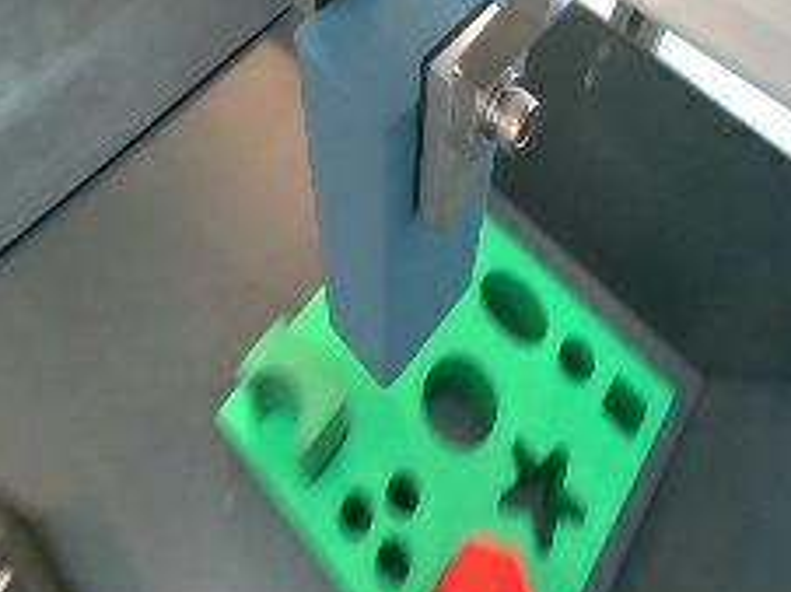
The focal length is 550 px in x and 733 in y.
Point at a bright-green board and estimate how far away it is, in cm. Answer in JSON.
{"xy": [551, 380], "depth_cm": 38.8}
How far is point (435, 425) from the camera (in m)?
0.42
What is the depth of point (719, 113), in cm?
37.2
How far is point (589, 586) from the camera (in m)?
0.38
